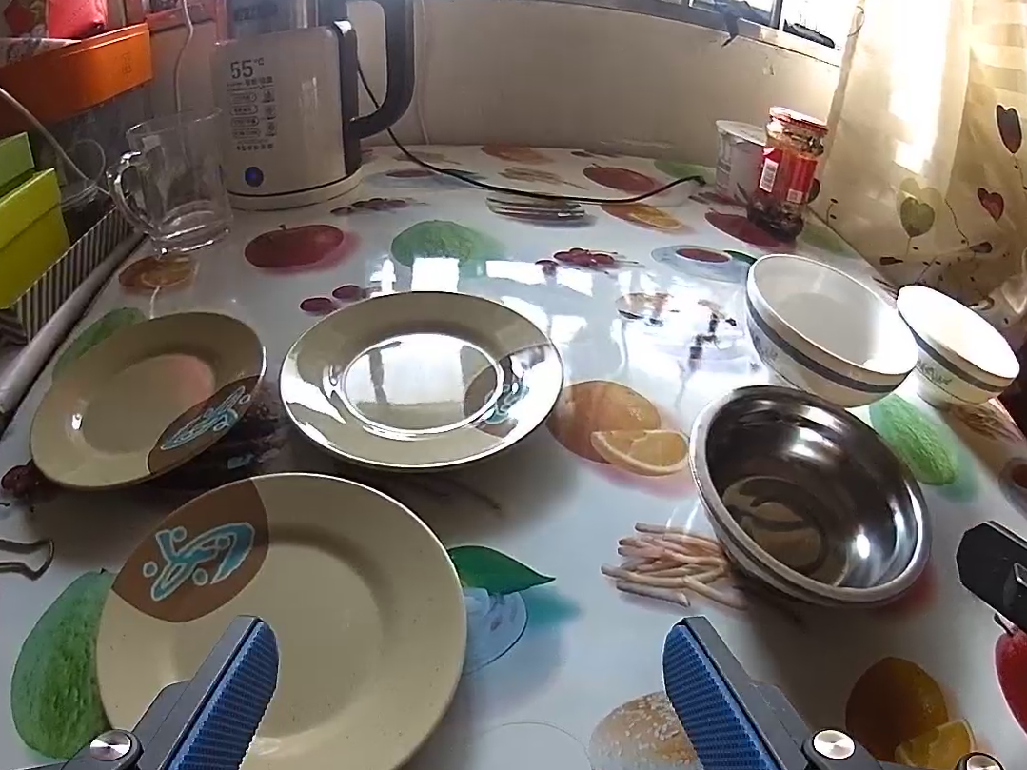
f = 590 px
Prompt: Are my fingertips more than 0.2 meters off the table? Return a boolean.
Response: false

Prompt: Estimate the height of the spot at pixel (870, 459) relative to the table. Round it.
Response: It's 0.03 meters up.

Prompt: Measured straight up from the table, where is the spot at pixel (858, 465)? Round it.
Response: It's 0.03 meters up.

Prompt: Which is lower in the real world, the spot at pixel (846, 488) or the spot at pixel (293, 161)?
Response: It's the spot at pixel (846, 488).

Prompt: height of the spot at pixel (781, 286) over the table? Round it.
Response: Its height is 0.06 meters.

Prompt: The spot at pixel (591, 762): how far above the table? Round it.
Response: It's 0.00 meters up.

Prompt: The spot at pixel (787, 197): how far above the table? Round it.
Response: It's 0.05 meters up.

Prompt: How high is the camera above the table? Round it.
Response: The camera is at 0.21 meters.

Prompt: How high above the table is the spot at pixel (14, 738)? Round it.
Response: Its height is 0.00 meters.

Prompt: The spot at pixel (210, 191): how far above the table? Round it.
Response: Its height is 0.04 meters.

